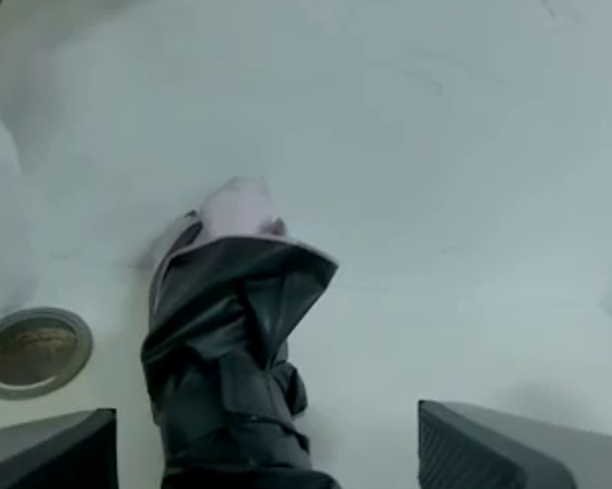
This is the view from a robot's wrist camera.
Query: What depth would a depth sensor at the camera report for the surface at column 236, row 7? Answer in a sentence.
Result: The camera sees the surface at column 236, row 7 at a depth of 5.8 inches.
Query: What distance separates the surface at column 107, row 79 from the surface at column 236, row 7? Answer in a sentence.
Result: The distance from the surface at column 107, row 79 to the surface at column 236, row 7 is 3.4 inches.
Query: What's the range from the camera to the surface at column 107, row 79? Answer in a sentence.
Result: The depth of the surface at column 107, row 79 is 5.7 inches.
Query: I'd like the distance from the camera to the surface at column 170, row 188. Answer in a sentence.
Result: The photo places the surface at column 170, row 188 at a depth of 7.3 inches.
